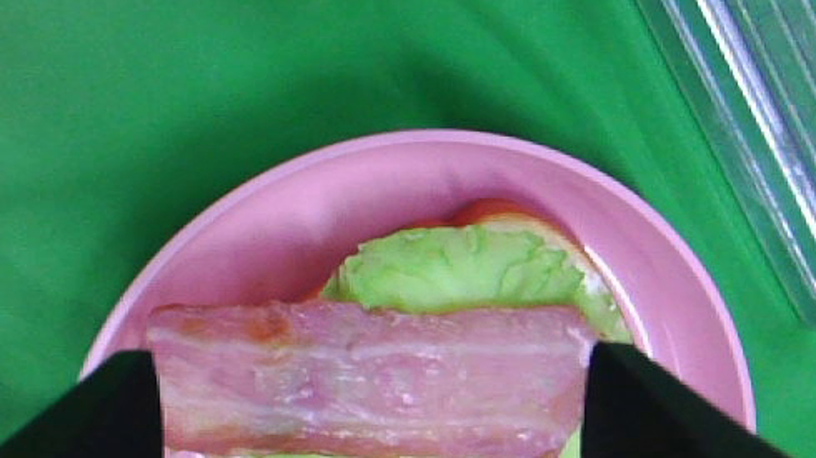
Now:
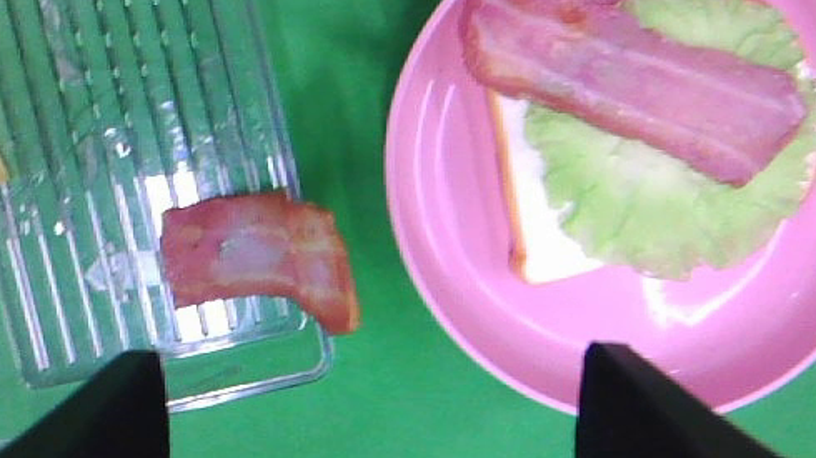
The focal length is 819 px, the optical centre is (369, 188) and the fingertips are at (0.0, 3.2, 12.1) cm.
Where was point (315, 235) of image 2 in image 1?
out of view
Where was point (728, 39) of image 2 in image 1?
[483, 282]
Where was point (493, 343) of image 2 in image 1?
out of view
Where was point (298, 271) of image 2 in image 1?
out of view
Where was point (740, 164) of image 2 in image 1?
[543, 435]
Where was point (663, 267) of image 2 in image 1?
out of view
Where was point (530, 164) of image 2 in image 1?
out of view
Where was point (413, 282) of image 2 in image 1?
out of view
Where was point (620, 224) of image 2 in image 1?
out of view
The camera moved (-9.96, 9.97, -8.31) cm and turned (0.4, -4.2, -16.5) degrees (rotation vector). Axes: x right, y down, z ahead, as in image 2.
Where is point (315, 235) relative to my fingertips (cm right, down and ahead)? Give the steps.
Match in image 1: out of view, so can't triangulate
Depth by eye ≈ 26.7 cm
Right of the camera = (x - centre x) * depth / focal length = (315 - 369) * 26.7 / 819 = -1.8 cm
Down from the camera = (y - centre y) * depth / focal length = (235 - 188) * 26.7 / 819 = 1.5 cm
From the fingertips = (right, down, depth) - fingertips = (-1.8, 1.5, 26.7) - (0.0, 3.2, 12.1) = (-1.8, -1.7, 14.6) cm
If I closed now, would that point be between the fingertips? no
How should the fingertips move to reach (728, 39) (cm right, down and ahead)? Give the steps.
Match in image 1: (483, 282)
Lens distortion: small
Corrected for the turn = (483, 282) rotated by (-0.4, 4.2, 16.5) degrees = (511, 326)
Disparity in y = 326 - 39 = 287 px
Pixels from centre = 326 - 188 = 138 px
Depth = (focal length * move down - pixels from centre * move ahead) / disparity = (819 * 9.97 - 138 * (-8.31)) / 287 = (8165.43 - (-1146.78)) / 287 = 9312.21 / 287 = 32.4 cm
Right of the camera = (x - centre x) * depth / focal length = (728 - 369) * 32.4 / 819 = 14.2 cm
Down from the camera = (y - centre y) * depth / focal length = (39 - 188) * 32.4 / 819 = -5.9 cm
From the fingertips = (right, down, depth) - fingertips = (14.2, -5.9, 32.4) - (0.0, 3.2, 12.1) = (14.2, -9.1, 20.3) cm
If I closed now, would that point be between the fingertips? no
